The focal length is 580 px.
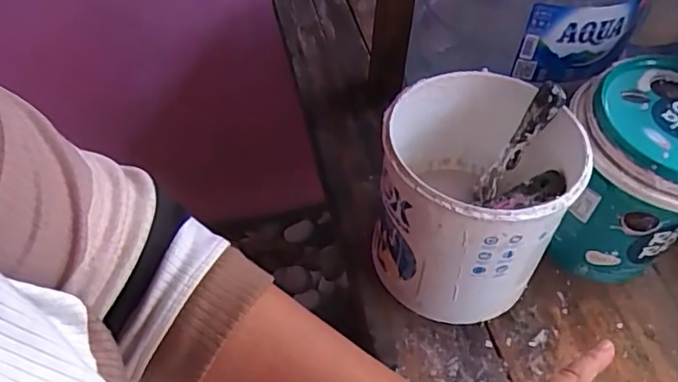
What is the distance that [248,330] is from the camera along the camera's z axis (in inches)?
12.55

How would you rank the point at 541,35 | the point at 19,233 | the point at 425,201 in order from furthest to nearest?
1. the point at 541,35
2. the point at 425,201
3. the point at 19,233

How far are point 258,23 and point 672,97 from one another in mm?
697

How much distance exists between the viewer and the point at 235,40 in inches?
41.83

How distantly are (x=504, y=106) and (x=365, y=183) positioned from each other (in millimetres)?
193

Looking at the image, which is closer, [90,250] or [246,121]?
[90,250]

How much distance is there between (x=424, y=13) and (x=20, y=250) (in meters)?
0.525

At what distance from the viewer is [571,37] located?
1.844 ft

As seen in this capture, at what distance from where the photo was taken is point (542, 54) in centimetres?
59.1

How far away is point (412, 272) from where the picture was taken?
1.759 feet

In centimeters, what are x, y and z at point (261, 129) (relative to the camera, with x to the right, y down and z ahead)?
(-15.5, -12.4, 116.6)

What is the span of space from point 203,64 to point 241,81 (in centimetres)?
8.6

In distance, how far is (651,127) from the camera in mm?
505

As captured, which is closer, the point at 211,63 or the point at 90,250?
the point at 90,250

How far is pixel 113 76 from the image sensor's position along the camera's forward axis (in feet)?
3.989

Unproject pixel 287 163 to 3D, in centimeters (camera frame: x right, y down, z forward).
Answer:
(-10.8, -5.8, 120.1)

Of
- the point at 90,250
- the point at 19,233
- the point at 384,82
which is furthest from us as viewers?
the point at 384,82

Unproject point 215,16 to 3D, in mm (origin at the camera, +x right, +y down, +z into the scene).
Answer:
(-228, -320, 1063)

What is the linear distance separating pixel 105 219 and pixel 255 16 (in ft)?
2.546

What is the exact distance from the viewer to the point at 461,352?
0.552m

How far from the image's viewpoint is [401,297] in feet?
1.889

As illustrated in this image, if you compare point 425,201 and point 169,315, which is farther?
point 425,201

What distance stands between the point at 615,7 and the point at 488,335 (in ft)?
1.115
